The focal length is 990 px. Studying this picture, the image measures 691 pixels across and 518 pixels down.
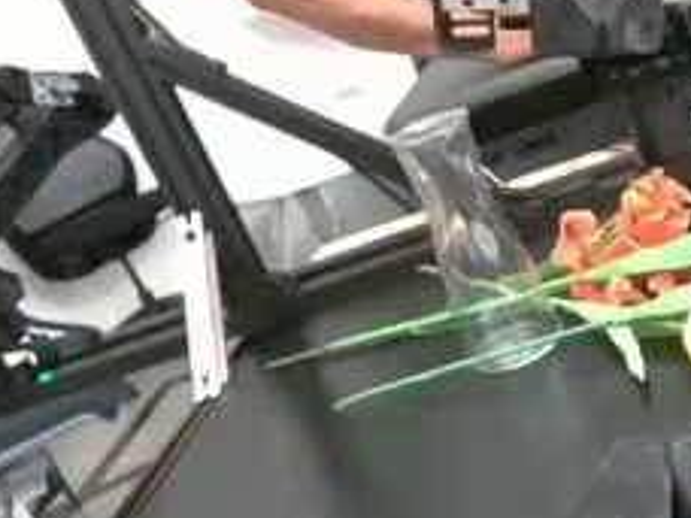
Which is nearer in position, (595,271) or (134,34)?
(595,271)

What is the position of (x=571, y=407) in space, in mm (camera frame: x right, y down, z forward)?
(115, 76, 491)

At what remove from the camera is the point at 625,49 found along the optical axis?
525mm

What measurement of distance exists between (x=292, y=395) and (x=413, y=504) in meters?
0.210

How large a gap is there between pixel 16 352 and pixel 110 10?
335 mm

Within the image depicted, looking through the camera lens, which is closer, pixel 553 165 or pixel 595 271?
pixel 595 271

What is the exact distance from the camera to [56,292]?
12.942 feet

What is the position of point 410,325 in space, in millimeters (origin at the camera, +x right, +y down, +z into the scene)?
(46, 46, 678)

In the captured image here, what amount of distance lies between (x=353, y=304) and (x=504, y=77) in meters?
0.444

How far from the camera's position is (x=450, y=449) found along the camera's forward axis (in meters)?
0.510

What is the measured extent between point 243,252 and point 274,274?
3.3 centimetres

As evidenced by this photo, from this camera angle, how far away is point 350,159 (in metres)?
0.780

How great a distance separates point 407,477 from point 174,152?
1.308 feet

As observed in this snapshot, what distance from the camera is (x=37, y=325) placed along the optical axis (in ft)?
3.259

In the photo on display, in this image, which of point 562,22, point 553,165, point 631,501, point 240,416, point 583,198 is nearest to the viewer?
point 631,501

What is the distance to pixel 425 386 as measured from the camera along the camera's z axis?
592 millimetres

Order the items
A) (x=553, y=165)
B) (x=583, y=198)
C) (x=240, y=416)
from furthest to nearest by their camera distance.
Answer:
(x=553, y=165) > (x=583, y=198) > (x=240, y=416)

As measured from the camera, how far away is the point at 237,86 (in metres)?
0.784

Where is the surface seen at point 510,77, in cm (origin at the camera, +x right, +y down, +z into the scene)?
(18.7, -20.5, 110.7)

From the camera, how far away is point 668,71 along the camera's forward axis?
2.283 feet

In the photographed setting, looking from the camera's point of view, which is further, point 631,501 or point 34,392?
point 34,392

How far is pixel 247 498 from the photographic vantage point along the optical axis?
0.566m

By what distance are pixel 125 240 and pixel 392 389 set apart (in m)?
3.397
